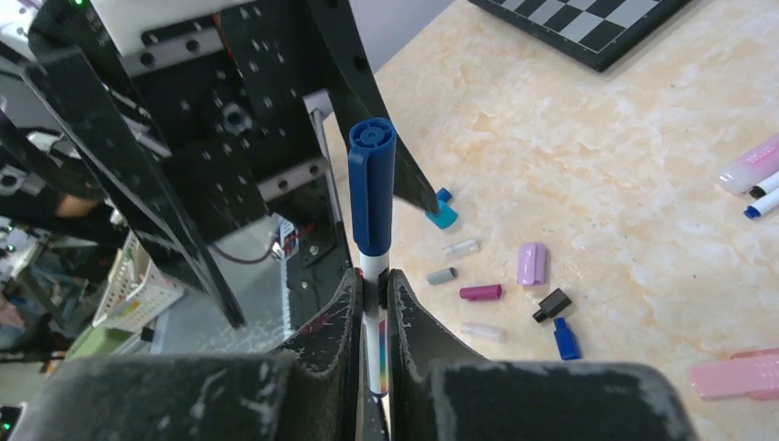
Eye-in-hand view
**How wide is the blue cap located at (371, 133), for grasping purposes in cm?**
1.2

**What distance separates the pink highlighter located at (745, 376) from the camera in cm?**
23.7

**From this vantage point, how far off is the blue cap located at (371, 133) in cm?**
10.2

